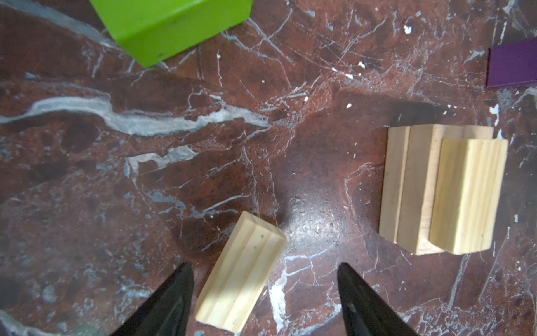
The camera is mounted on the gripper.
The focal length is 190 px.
Q: How much does the wrist need to advance for the fingertips to be even with the loose pale block @ (241, 273)? Reply in plain English.
A: For the fingertips to be even with the loose pale block @ (241, 273), the arm must advance 0.4 inches.
Q: Give me the side offset to the loose pale block @ (241, 273), measured from the fingertips. Reply in plain English.
A: Laterally, the loose pale block @ (241, 273) lies away from the gripper tips by 0.5 inches left.
